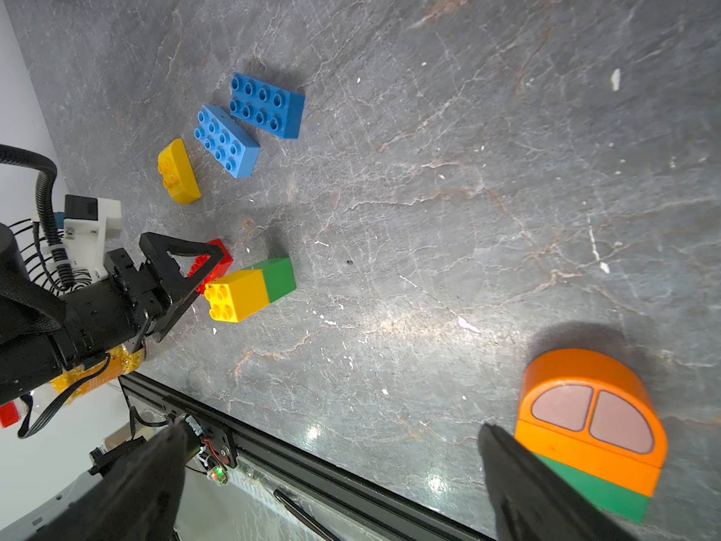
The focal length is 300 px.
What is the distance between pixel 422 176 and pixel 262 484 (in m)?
0.465

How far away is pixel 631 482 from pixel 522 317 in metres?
0.094

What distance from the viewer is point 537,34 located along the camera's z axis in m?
0.169

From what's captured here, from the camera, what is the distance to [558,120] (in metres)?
0.175

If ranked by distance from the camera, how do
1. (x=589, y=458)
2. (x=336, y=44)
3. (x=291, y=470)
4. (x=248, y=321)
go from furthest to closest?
(x=291, y=470), (x=248, y=321), (x=336, y=44), (x=589, y=458)

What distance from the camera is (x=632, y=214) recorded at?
173mm

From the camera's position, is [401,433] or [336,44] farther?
[401,433]

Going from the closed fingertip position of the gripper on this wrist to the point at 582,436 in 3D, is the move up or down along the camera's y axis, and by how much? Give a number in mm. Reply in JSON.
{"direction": "down", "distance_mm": 37}

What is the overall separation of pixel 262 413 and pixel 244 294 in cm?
22.7

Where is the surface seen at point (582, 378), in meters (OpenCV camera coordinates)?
(0.120, 0.055, 0.178)

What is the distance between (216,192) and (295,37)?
16.8 centimetres

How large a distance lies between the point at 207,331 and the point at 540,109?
42.7 centimetres

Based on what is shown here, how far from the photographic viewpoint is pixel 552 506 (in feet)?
0.228

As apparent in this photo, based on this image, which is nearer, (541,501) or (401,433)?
(541,501)

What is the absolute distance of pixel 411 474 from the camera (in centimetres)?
29.9

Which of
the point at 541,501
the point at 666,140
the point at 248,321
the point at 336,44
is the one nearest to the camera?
the point at 541,501

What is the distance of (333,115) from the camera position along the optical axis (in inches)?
9.22

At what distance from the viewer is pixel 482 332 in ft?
0.748

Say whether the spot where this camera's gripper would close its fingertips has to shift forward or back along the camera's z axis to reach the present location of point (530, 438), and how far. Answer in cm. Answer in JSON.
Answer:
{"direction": "forward", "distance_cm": 10.4}

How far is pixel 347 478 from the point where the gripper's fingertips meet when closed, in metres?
0.301

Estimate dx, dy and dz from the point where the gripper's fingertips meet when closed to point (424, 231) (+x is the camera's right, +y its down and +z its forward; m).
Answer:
(0.054, -0.077, 0.132)

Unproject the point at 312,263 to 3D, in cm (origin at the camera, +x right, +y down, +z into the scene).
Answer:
(-4.7, -0.7, 28.6)

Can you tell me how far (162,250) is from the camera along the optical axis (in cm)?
26.3

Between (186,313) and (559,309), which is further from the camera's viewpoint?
(186,313)

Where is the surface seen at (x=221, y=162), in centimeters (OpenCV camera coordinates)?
(-13.5, -9.7, 28.0)

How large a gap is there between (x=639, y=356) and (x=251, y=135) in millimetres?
323

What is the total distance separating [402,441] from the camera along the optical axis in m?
0.293
